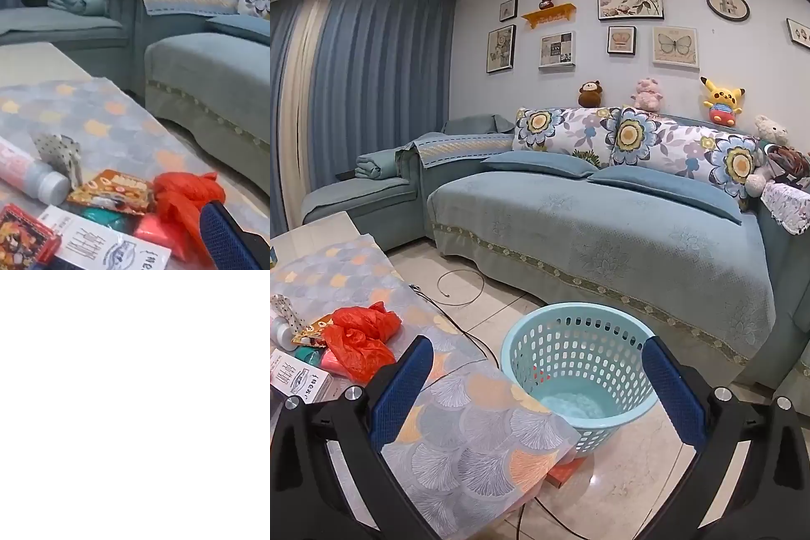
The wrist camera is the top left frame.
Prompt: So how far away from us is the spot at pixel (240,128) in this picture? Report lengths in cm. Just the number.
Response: 100.2

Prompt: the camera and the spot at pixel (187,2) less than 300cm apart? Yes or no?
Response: yes

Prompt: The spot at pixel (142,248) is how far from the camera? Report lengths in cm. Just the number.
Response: 25.2

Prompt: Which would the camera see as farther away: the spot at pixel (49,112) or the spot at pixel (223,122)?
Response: spot at pixel (223,122)

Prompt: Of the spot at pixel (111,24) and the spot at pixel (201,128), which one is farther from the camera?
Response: spot at pixel (111,24)

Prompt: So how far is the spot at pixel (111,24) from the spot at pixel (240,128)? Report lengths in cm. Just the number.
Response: 85.9

